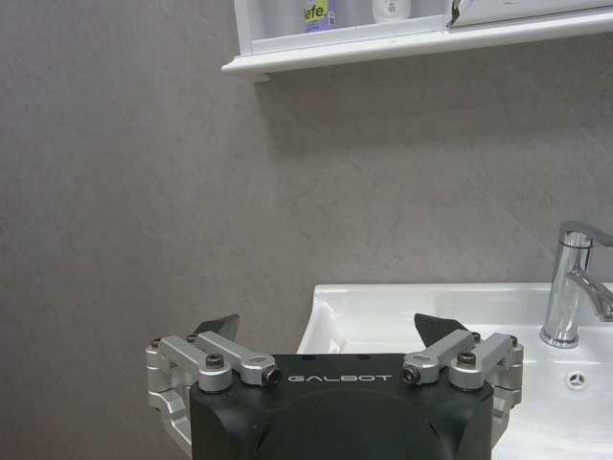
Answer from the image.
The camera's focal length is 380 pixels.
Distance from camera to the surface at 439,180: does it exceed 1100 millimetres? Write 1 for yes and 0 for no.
0
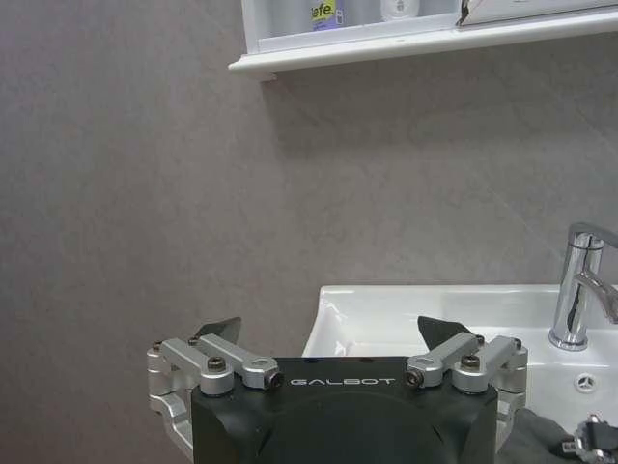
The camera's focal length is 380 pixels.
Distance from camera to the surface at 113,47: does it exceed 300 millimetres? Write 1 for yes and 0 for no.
1
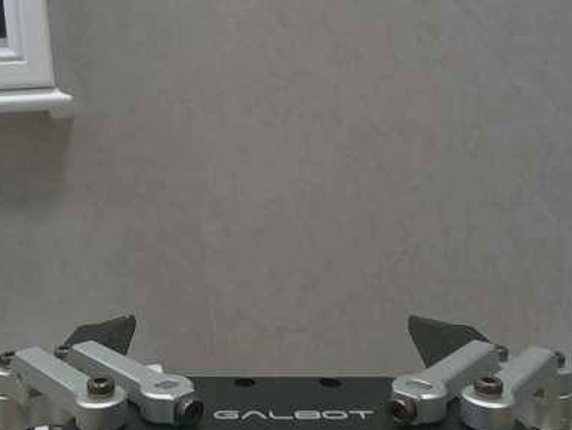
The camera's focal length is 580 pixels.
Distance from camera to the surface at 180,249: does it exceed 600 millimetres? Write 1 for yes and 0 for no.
1
